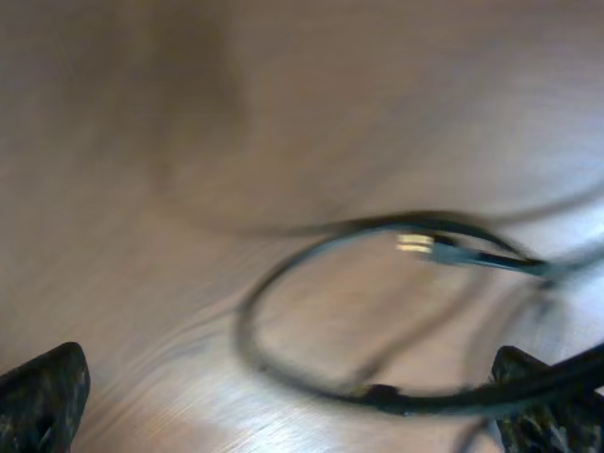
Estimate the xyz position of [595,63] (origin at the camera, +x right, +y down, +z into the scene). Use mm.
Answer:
(125, -69, 176)

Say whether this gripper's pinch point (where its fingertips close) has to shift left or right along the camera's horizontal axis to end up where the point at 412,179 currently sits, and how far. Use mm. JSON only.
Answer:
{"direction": "right", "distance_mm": 58}

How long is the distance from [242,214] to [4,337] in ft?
0.76

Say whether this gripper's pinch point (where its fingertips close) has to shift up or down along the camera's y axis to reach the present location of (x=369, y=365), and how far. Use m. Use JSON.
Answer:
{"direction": "down", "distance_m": 0.051}

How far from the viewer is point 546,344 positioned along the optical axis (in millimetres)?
227

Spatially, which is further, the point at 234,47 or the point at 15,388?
the point at 234,47

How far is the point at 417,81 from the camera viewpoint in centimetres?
19.0

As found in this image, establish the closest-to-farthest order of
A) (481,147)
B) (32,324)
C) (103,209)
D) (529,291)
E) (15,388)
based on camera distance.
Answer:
(15,388) → (481,147) → (529,291) → (103,209) → (32,324)

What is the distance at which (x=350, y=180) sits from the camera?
0.698 feet

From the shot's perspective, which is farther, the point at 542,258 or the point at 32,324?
the point at 32,324

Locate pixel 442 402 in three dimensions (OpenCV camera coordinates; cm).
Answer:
(8.6, 10.8, 25.4)

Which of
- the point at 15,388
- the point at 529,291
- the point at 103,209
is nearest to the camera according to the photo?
the point at 15,388

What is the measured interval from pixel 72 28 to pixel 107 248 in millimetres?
128

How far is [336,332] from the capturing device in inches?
9.81

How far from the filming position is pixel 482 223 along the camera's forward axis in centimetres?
20.9

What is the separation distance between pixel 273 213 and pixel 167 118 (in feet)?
0.25

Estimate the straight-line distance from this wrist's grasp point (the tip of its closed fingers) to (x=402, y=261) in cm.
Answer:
14.2

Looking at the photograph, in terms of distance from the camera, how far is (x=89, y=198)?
24.6 cm

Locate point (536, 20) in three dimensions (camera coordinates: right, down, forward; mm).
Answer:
(99, -87, 174)

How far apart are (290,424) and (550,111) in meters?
0.25

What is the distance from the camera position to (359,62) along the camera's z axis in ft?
0.63

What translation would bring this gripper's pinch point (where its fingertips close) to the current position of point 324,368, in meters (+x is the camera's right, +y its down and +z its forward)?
(0.017, 0.056, 0.166)

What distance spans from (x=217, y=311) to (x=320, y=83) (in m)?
0.15

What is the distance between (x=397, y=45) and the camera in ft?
0.61

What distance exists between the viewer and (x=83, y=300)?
0.909 ft

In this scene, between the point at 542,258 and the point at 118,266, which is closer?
the point at 542,258

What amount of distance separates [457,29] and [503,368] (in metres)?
0.15
